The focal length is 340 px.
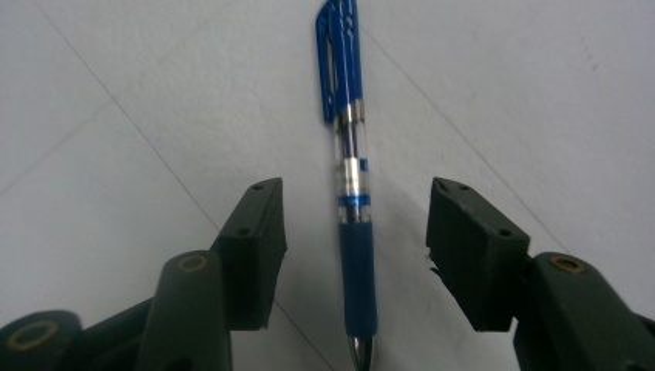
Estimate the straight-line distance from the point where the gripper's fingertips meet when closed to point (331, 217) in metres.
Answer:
0.017

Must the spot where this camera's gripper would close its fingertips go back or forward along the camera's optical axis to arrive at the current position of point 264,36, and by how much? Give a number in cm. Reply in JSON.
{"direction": "forward", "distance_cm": 1.9}

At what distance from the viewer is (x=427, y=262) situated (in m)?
0.125

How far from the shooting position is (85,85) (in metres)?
0.132

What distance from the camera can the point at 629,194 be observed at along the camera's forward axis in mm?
124

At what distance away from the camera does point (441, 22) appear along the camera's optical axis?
5.10 inches

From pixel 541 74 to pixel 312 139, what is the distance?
91 millimetres

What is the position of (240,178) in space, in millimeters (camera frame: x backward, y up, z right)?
(-128, 2, -33)

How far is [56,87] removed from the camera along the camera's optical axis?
132 millimetres

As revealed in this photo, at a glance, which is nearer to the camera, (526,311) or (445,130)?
(526,311)

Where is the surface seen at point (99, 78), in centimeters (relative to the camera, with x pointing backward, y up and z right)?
(-13.2, 4.2, -9.0)

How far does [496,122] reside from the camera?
0.127 m

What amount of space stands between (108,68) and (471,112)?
0.469 feet

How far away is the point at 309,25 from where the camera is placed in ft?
0.429

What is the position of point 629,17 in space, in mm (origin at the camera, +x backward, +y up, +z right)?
(-128, 64, 116)

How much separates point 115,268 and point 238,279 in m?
0.086

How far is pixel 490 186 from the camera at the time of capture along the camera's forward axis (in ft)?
0.412

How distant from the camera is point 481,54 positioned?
0.128 metres

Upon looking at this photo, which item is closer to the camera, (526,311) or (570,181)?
(526,311)

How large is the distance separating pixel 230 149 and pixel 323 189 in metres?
0.039

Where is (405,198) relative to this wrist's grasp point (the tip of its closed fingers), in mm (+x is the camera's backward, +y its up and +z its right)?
(-14, 1, 21)

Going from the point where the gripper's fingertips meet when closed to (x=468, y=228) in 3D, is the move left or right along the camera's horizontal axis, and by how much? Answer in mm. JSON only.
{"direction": "right", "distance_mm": 24}

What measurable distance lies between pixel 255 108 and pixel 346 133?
0.123 ft

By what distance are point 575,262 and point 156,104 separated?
141mm
